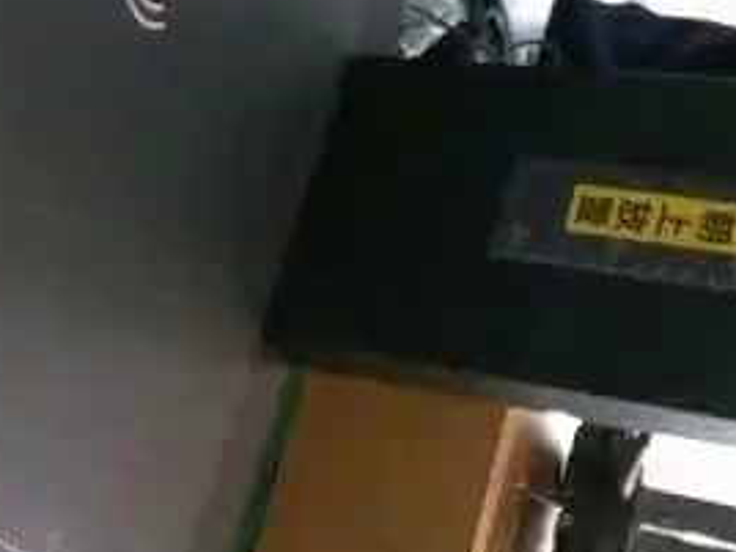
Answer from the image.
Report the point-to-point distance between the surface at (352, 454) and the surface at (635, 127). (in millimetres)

237

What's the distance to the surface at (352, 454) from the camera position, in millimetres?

650

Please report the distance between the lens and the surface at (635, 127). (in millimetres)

520

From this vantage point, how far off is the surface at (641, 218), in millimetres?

504

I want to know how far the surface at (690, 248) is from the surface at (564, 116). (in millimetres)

81

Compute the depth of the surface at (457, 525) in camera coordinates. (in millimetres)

620

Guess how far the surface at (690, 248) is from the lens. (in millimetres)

494

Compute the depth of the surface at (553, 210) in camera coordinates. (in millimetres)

516

